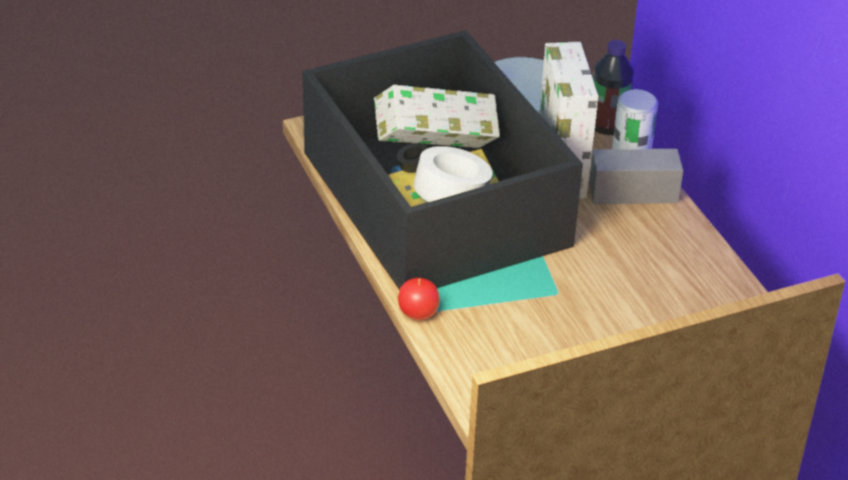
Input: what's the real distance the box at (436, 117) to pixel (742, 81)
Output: 0.54 m
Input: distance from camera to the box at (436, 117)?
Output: 2.78 m
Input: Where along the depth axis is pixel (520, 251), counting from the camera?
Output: 2.76 m
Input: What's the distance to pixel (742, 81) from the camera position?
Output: 2.93 m
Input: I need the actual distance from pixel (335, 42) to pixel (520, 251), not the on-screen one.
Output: 2.15 m
